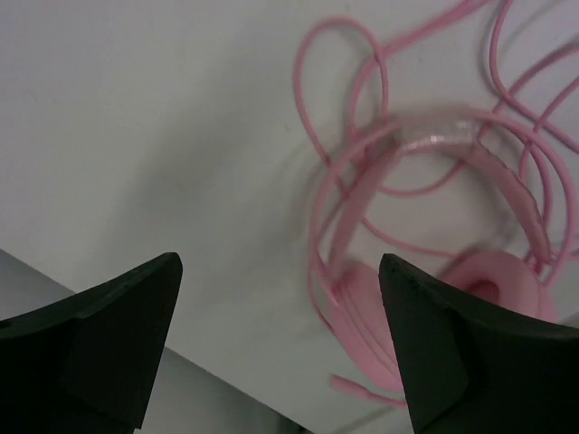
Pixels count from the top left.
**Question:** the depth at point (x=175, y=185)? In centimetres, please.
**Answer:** Approximately 31.3 centimetres

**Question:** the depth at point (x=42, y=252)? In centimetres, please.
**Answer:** Approximately 36.9 centimetres

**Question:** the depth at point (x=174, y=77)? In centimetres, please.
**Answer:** Approximately 26.9 centimetres

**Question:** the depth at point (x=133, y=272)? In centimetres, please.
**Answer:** Approximately 11.9 centimetres

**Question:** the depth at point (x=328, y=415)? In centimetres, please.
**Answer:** Approximately 44.6 centimetres

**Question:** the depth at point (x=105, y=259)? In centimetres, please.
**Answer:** Approximately 36.3 centimetres

